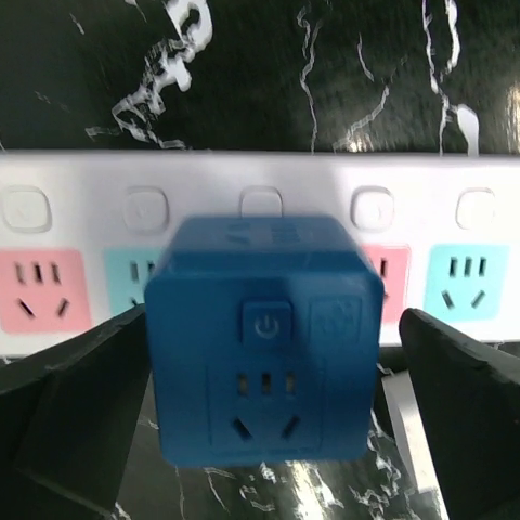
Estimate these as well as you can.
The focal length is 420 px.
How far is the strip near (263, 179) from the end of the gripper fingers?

5.0 cm

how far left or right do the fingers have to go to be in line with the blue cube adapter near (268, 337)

0.2 cm to the left

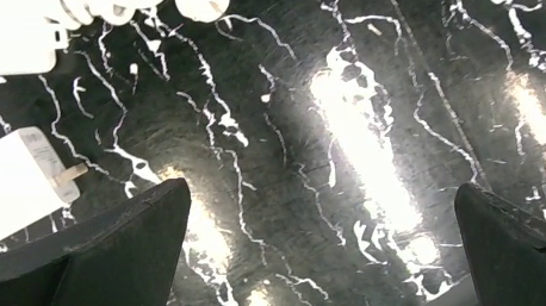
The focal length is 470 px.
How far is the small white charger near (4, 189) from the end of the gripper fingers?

23.3 cm

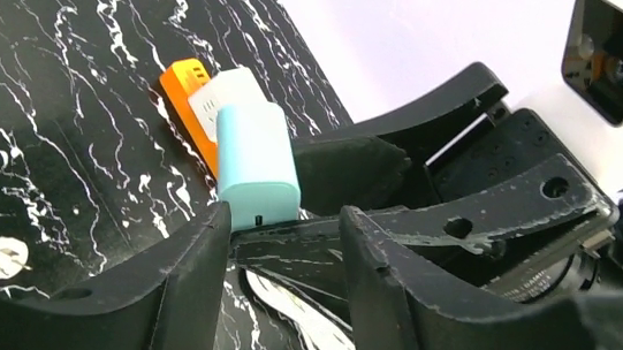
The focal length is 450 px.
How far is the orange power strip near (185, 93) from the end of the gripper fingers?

41.3 cm

